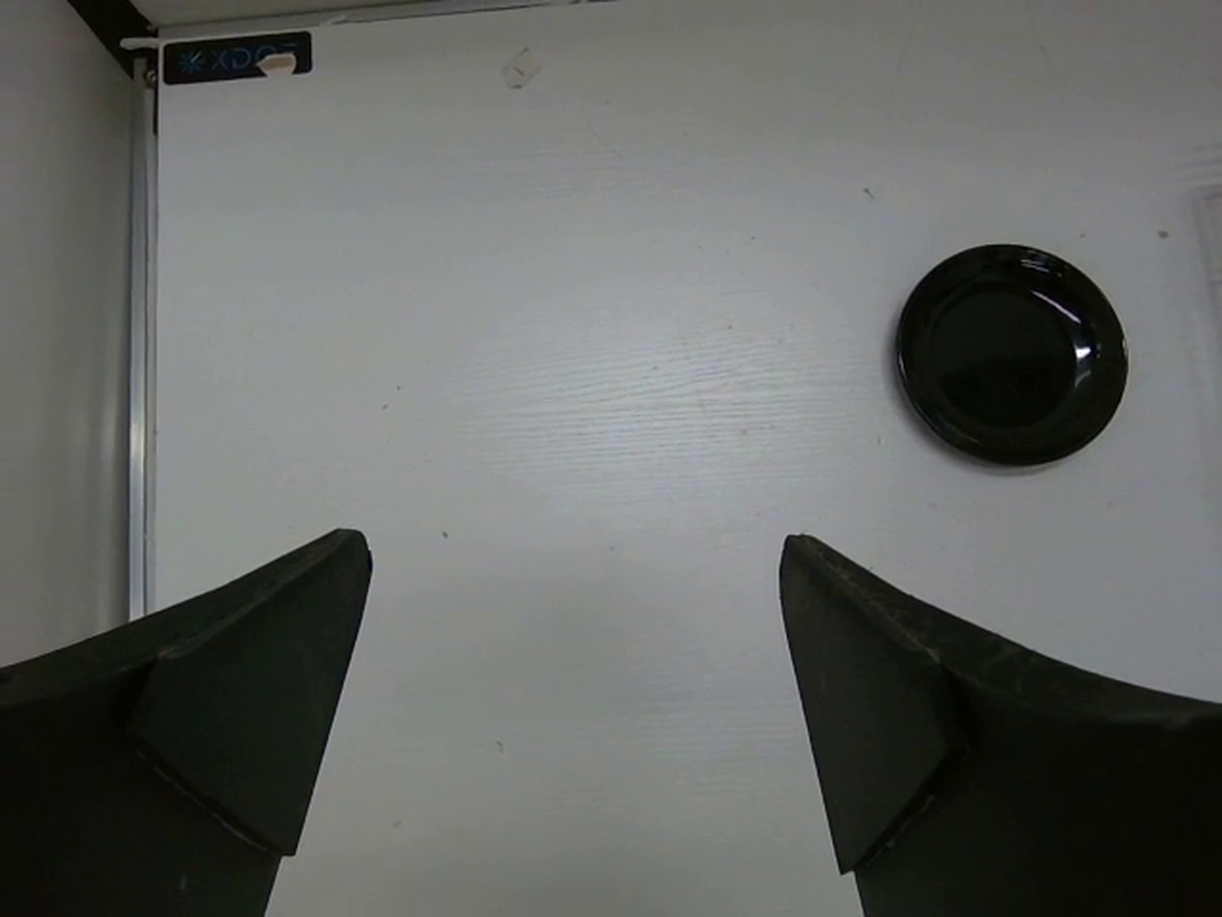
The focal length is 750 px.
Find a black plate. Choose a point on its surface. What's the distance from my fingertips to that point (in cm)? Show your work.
Where the fingertips would meet: pixel (569, 550), depth ≈ 14.9 cm
Black plate: pixel (1012, 354), depth ≈ 49.7 cm
Forward = object depth − fingertip depth = 49.7 − 14.9 = 34.8 cm
Right of the fingertips ≈ 28.4 cm
Down from the fingertips ≈ -9.1 cm
Straight-line distance = √(forward² + right² + down²) = √(34.8² + 28.4² + (-9.1)²) = 45.8 cm
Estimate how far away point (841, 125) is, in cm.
53.2
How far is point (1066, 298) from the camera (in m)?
0.496
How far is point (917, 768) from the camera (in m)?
0.084
